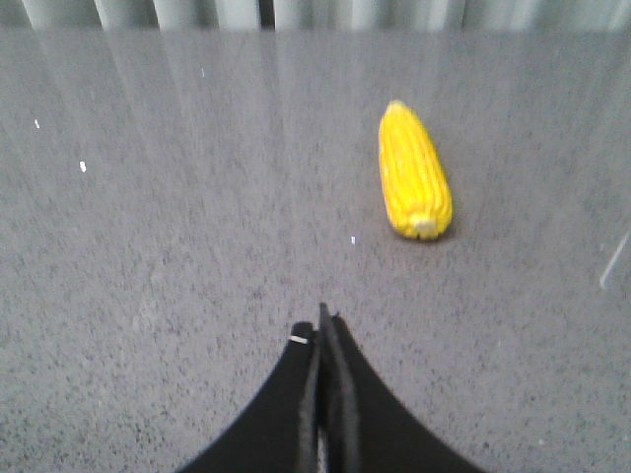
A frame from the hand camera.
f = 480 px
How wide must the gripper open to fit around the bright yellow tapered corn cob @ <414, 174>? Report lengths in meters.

~0.051 meters

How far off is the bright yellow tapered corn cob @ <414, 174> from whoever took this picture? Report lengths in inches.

~15.3 inches

